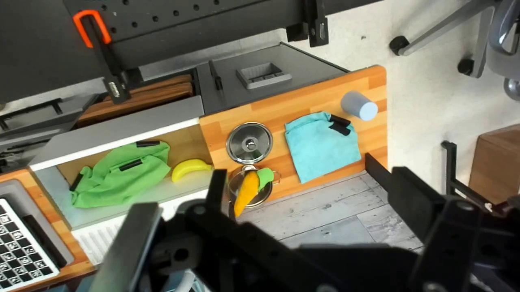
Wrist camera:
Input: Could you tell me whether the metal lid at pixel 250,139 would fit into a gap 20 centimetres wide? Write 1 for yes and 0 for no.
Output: 1
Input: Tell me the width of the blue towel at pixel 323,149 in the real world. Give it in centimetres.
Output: approx. 15.0 centimetres
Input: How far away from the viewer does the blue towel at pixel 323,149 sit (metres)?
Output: approx. 0.671 metres
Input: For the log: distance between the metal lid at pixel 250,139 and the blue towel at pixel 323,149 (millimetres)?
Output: approx. 173 millimetres
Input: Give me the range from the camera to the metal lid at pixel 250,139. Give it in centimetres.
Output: approx. 62.4 centimetres
